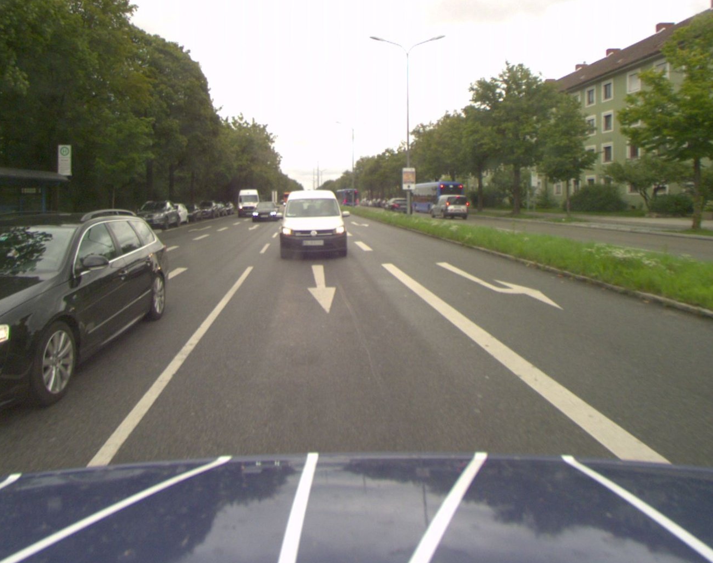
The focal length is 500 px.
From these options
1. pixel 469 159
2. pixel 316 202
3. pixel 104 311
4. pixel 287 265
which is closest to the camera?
pixel 104 311

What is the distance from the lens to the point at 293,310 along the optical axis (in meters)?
7.57

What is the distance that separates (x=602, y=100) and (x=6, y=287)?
52709mm

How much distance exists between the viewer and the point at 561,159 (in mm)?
30701

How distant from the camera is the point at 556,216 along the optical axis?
39.6 metres

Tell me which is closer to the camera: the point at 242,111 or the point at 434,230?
the point at 434,230

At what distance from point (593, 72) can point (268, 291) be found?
55.2 m

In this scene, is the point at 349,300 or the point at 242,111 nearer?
the point at 349,300

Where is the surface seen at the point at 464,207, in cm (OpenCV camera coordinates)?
(752, -536, 3583)

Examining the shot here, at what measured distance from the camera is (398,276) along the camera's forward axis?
10828 millimetres

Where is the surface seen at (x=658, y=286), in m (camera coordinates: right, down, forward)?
(4.28, 0.02, 7.63)

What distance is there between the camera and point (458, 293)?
9.02 metres

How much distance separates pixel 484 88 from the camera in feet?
123

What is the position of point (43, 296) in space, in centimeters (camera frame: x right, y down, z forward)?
(-261, 13, 398)

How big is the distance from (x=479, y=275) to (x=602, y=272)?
95.6 inches

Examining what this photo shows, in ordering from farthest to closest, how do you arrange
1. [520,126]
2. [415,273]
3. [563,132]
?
1. [520,126]
2. [563,132]
3. [415,273]

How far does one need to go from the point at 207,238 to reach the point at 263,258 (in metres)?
8.76

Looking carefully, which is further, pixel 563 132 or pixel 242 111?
pixel 242 111

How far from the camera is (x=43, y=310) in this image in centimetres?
382

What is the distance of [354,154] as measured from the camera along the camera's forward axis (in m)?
55.5

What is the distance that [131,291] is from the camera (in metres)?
5.42

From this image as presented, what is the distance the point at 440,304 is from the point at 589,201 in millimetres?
40136

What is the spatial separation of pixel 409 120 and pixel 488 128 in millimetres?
17422
